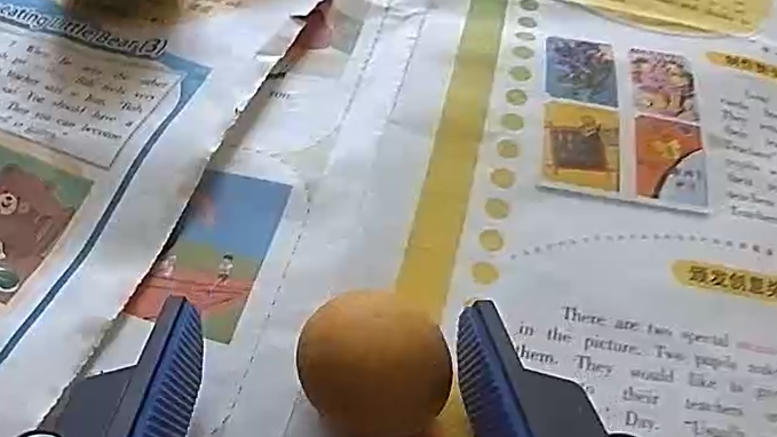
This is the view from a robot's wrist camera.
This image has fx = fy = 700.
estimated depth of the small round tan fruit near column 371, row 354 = 10.9 cm
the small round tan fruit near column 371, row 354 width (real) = 2.7 cm
